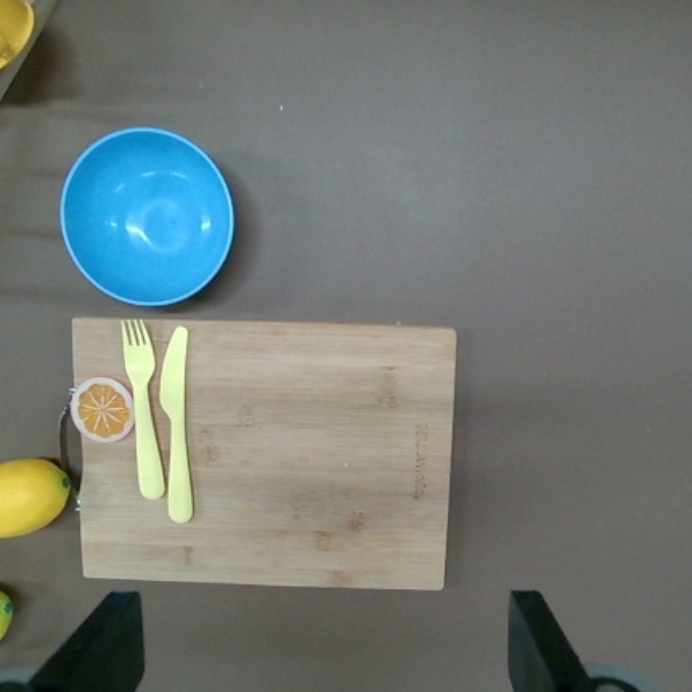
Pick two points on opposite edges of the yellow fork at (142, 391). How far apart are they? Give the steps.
Real size ≈ 15.7 cm
Opposite edges: (135, 319), (153, 498)
Apparent size = √((153 − 135)² + (498 − 319)²) = 180 px
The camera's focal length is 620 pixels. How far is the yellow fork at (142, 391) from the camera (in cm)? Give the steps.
Distance = focal length × real size ÷ apparent size = 620 × 15.7 ÷ 180 = 54.1 cm
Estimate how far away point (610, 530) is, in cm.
56.6
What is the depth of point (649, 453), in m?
0.555
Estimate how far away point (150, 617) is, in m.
0.581
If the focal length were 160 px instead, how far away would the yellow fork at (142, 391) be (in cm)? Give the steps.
Distance = focal length × real size ÷ apparent size = 160 × 15.7 ÷ 180 = 14.0 cm
